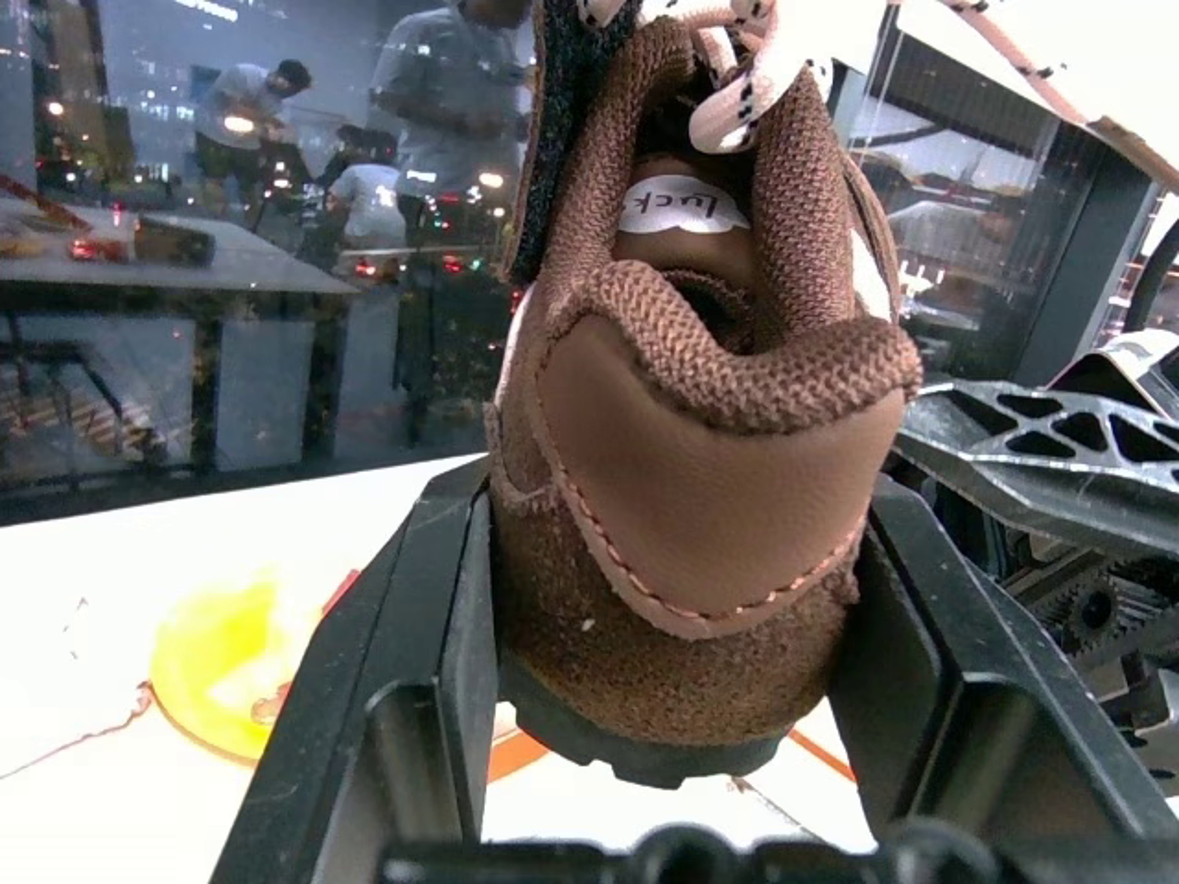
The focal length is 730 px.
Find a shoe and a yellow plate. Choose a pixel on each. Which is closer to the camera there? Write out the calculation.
Shoe: at (693, 415), depth ~ 5.9 cm
Yellow plate: at (227, 645), depth ~ 42.4 cm
Comparison: 5.9 < 42.4
Closer to the camera: shoe
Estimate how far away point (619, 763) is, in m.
0.087
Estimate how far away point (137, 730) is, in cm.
37.6
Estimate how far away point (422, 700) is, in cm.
6.3
